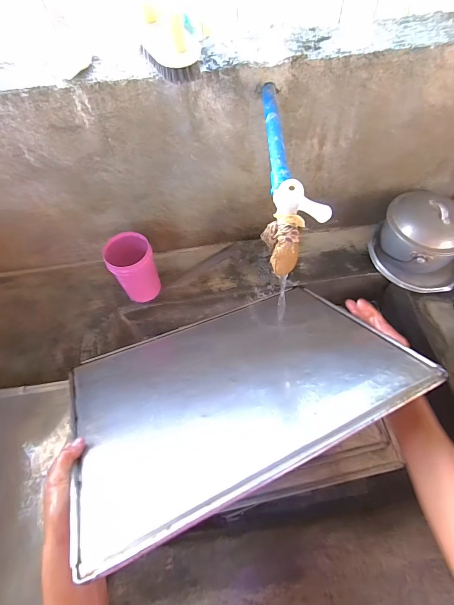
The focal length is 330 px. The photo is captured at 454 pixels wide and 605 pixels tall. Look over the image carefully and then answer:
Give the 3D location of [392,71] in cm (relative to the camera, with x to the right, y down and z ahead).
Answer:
(24.6, -34.3, 47.3)

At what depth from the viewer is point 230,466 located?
0.360 metres

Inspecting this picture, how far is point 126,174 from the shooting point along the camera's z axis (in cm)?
58.6

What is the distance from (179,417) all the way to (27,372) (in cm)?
43.0

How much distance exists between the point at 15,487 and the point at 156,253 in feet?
1.667

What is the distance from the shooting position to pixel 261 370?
473 millimetres

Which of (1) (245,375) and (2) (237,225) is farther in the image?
(2) (237,225)

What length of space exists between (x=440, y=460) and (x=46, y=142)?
0.702 m

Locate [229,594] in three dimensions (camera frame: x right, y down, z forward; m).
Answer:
(0.004, 0.424, 0.498)

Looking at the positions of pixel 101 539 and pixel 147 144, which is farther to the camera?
pixel 147 144

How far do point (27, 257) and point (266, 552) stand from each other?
71.9 cm

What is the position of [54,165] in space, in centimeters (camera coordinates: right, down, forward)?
(-28.7, -22.8, 55.0)

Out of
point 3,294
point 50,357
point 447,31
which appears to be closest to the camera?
point 447,31

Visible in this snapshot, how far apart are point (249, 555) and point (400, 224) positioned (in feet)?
2.085

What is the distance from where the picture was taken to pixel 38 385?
2.182 feet

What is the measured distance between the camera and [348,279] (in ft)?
2.382

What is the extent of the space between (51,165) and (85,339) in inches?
13.20

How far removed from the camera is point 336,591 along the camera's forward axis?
49.1cm

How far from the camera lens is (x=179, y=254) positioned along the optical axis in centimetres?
78.3

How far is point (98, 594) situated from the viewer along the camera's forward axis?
0.340 metres

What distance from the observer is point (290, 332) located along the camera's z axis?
1.775ft

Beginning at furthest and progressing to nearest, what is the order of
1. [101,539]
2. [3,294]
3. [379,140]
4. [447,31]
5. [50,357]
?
1. [3,294]
2. [50,357]
3. [379,140]
4. [447,31]
5. [101,539]

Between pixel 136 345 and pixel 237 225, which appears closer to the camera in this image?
pixel 136 345
